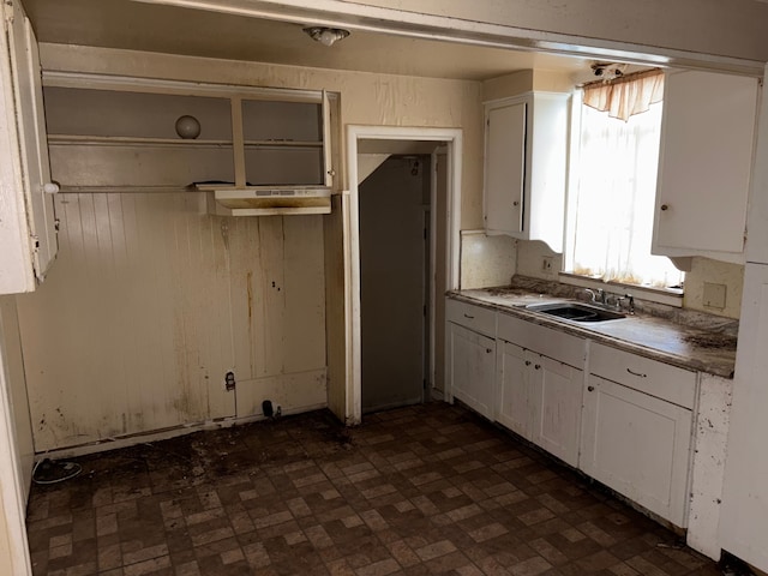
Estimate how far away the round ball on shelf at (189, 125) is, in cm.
339.6
